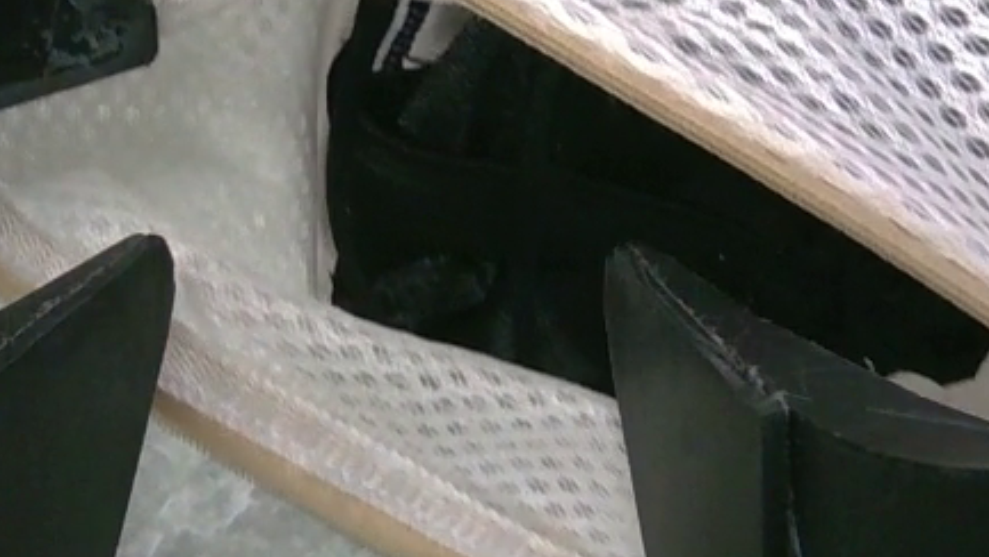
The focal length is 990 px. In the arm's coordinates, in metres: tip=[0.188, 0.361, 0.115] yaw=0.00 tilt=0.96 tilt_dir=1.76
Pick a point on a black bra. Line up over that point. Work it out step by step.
Black bra: at (540, 211)
Going straight down, the gripper lands at: (449, 250)
Offset right in the picture ≈ 0.017 m
Offset up in the picture ≈ 0.008 m
Picture right, in the arm's axes = (cos(yaw), sin(yaw)) = (cos(0.00), sin(0.00)) = (1.000, 0.000)
Picture up, in the arm's axes = (-sin(yaw), cos(yaw)) = (0.000, 1.000)
Move = offset right × picture right + offset up × picture up = 0.017 × (1.000, 0.000) + 0.008 × (0.000, 1.000) = (0.017, 0.008) m
New position = tip + move = (0.188, 0.361) + (0.017, 0.008) = (0.205, 0.369) m
Distance to move = √(0.017² + 0.008²) = 0.019 m
Lined up before the move (within 0.02 m)? 0.019 < 0.02, so yes
